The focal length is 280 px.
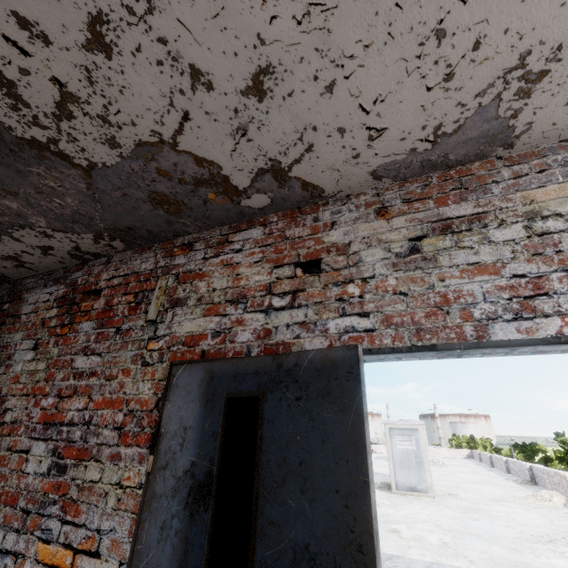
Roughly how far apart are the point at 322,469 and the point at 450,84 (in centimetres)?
167

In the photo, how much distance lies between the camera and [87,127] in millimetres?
1474

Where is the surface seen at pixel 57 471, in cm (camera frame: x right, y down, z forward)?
(-139, 115, 175)

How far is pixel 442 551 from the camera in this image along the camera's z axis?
5133 millimetres

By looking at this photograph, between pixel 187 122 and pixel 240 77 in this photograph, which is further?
pixel 187 122

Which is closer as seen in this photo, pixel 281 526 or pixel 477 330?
pixel 281 526

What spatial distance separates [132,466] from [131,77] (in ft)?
6.39

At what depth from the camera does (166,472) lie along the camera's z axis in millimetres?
1438

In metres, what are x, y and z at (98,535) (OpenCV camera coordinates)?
(-0.96, 1.30, 1.47)

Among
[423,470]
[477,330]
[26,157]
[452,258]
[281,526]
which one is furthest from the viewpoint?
[423,470]

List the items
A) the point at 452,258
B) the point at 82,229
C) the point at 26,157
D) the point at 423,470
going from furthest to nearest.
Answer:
1. the point at 423,470
2. the point at 82,229
3. the point at 26,157
4. the point at 452,258

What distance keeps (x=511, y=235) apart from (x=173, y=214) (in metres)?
2.02

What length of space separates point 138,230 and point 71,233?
0.59 m

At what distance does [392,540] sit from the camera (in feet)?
18.4

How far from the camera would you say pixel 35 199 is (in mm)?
1966

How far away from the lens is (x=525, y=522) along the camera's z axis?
7172 mm

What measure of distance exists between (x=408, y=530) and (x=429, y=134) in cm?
803

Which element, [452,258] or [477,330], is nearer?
[477,330]

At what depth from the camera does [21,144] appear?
1.58 m

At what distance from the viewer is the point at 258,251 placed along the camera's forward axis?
1.90 metres

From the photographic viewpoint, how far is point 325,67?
119 centimetres

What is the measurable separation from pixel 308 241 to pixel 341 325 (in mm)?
590

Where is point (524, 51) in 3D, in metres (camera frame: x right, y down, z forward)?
(0.95, -0.92, 1.12)
